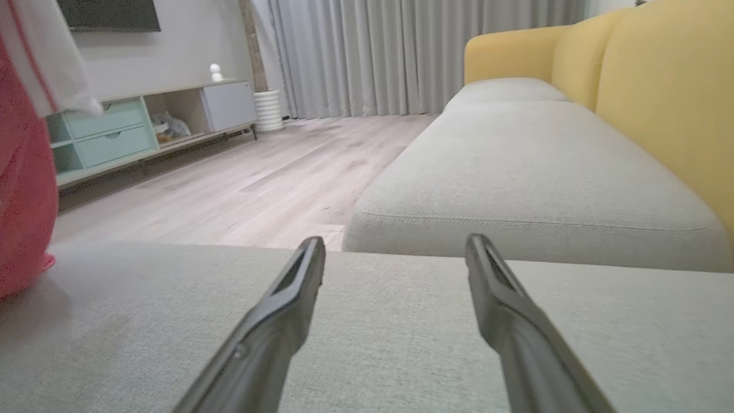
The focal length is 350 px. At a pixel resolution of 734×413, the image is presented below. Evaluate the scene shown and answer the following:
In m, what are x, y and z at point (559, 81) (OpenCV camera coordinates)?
(1.090, -0.713, 1.930)

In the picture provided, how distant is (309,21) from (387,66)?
91.0 cm

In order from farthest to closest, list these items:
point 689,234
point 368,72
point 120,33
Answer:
1. point 368,72
2. point 120,33
3. point 689,234

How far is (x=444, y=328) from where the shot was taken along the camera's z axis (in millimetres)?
234

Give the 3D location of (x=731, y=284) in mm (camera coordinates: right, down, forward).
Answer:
(300, 64, 257)

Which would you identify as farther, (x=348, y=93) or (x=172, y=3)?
(x=348, y=93)

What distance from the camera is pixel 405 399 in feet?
0.605

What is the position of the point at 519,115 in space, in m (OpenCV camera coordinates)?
(0.453, -0.272, 1.022)

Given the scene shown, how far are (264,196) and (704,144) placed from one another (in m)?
1.582

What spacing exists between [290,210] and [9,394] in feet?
4.216

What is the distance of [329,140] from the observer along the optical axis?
275.9cm

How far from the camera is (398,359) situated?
211 millimetres

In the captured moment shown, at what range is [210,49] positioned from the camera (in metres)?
3.006

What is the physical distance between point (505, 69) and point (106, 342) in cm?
274.9

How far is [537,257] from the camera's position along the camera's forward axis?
469mm

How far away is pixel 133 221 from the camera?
5.249 feet

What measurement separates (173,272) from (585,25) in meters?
1.843

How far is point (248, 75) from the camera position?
11.177ft

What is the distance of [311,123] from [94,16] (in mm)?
1890

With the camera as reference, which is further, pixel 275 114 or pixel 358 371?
pixel 275 114

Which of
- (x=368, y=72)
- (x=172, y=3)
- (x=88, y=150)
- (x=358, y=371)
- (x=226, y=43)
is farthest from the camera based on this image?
(x=368, y=72)

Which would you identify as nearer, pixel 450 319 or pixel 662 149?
pixel 450 319

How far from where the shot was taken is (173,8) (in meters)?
2.670
